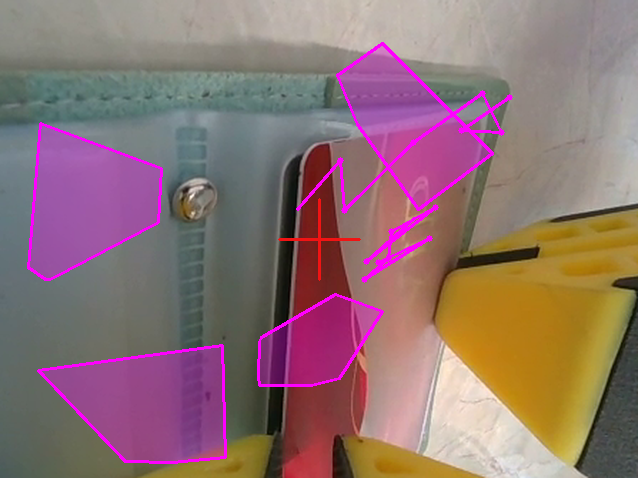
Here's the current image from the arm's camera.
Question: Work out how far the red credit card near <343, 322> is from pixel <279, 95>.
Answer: 45 millimeters

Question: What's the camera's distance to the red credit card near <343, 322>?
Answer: 106 millimeters

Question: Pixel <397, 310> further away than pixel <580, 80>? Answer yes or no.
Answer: no

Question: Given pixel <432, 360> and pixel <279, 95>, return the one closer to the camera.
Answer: pixel <279, 95>

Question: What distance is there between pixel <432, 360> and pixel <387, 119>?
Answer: 67 millimeters

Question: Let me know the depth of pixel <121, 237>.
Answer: 75 millimeters

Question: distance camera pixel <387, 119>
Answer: 99 millimeters

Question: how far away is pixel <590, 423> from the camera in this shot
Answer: 99 millimeters

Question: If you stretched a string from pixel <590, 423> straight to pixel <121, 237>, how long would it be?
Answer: 85 millimeters

